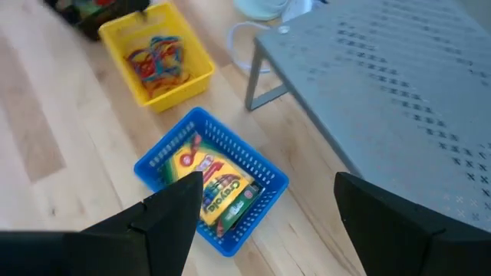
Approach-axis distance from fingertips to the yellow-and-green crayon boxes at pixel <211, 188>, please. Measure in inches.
6.8 in
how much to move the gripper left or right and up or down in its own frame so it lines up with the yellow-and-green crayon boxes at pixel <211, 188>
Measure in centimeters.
left 5.4 cm / down 11.1 cm
